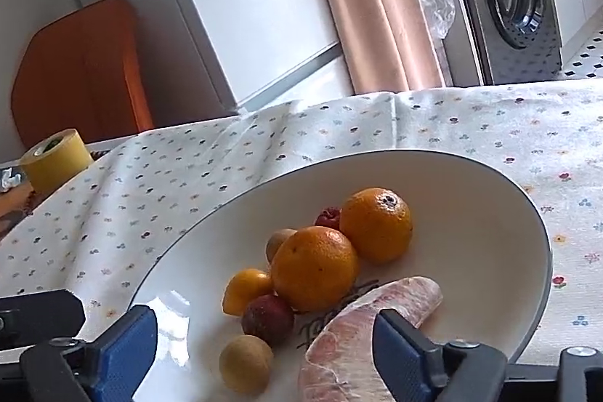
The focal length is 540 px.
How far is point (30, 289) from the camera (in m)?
0.405
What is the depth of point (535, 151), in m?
0.318
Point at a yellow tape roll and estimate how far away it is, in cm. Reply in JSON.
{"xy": [58, 158], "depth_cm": 56.4}
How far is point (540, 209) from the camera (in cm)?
26.9
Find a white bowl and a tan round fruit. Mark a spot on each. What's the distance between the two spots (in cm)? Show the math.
White bowl: at (482, 240), depth ≈ 24.1 cm
Tan round fruit: at (244, 361), depth ≈ 22.2 cm
Difference across the image ≈ 12.2 cm
Depth difference = 24.1 - 22.2 = 1.9 cm
Straight-line distance = √(difference across the image² + depth difference²) = √(12.2² + 1.9²) = 12.3 cm
